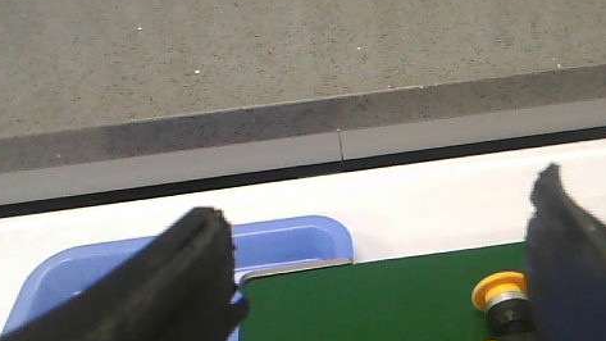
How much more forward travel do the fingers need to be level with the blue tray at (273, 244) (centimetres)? 35.1 cm.
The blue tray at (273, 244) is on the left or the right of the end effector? Left.
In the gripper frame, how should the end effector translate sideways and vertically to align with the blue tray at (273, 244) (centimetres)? Left 8.2 cm and down 22.2 cm.
